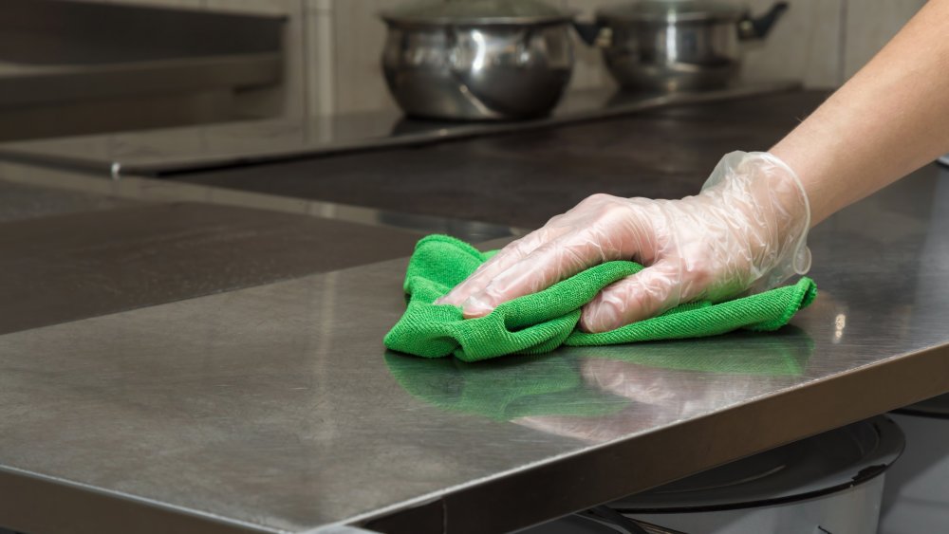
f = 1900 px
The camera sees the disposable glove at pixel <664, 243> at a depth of 40 inches.
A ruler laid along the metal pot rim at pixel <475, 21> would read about 7 inches.
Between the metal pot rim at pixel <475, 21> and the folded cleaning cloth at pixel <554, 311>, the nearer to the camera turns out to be the folded cleaning cloth.
